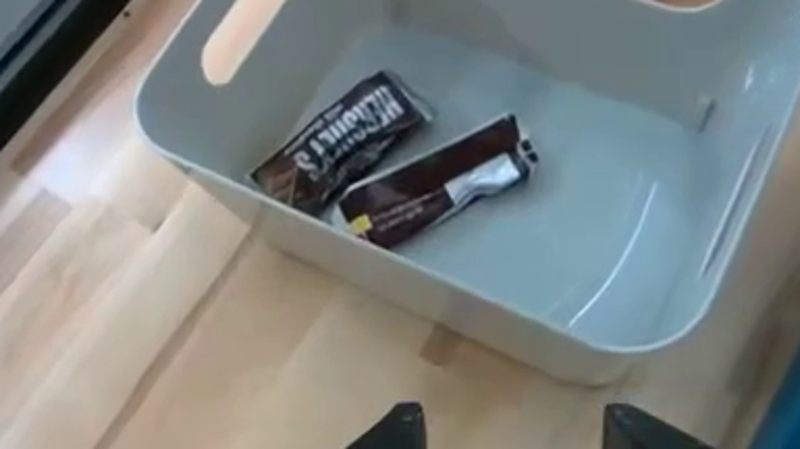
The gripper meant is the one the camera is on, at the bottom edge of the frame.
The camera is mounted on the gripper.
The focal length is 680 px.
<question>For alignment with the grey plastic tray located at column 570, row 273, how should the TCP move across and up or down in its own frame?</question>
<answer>Right 3.5 centimetres, down 2.1 centimetres</answer>
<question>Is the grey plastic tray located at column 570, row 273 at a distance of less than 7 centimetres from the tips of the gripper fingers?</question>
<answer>No</answer>
